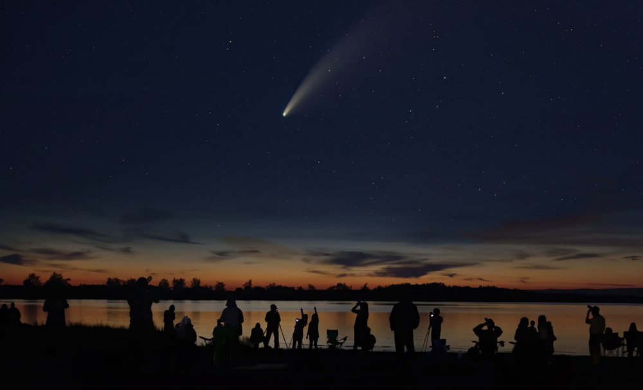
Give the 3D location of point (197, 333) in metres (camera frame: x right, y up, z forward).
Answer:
(-8.93, -10.00, 44.03)

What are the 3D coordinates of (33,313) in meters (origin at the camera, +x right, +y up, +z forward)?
(-35.69, -14.71, 75.69)

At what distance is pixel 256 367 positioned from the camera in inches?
599

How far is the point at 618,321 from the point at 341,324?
121ft

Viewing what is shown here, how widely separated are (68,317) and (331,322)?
2829 cm

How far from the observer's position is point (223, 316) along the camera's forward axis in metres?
16.7

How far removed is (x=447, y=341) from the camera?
137 ft

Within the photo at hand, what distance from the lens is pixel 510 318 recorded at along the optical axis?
77.9 metres

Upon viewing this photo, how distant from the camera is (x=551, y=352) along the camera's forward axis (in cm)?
1855

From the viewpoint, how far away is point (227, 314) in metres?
16.6

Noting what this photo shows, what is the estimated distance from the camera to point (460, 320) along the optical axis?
243 feet

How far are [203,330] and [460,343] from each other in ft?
65.9

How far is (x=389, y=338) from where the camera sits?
142 ft

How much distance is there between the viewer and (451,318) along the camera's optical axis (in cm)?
7931

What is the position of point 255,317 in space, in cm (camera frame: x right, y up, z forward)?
(-850, -1579, 7869)
